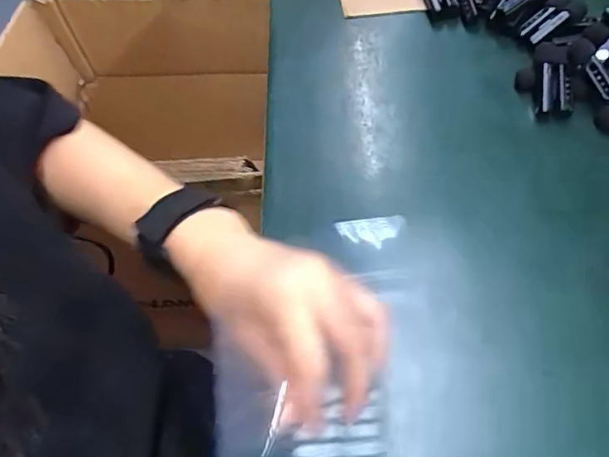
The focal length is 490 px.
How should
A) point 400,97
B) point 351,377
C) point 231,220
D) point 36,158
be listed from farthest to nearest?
1. point 400,97
2. point 36,158
3. point 231,220
4. point 351,377

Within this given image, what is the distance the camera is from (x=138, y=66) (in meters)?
0.808

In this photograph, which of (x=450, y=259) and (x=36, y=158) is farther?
(x=450, y=259)

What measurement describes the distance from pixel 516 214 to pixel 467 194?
43 millimetres

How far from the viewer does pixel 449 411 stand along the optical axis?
340 mm

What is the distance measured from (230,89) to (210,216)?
59.4cm

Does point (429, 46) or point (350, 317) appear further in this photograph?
point (429, 46)

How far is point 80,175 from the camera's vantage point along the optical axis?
33.8 cm

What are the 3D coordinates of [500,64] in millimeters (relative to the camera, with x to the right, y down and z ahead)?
(194, -162, 454)

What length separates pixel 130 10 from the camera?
715 millimetres

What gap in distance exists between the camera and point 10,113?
1.110 ft

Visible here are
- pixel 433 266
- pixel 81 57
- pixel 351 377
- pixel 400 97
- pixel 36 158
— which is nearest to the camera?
pixel 351 377

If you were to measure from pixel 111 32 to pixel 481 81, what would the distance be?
0.581 meters

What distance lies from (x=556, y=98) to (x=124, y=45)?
0.648m

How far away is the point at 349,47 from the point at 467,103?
14.4cm

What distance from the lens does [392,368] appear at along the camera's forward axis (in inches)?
13.66

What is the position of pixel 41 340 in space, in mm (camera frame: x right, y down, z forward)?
(-127, 53, 260)

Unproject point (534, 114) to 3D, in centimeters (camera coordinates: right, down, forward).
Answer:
(21.4, -10.6, 42.8)

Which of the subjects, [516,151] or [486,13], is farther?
[486,13]

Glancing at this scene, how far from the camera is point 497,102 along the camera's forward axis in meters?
0.439

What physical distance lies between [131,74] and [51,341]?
2.175 ft

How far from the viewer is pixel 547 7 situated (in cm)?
44.9

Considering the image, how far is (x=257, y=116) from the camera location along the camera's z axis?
86.8 centimetres
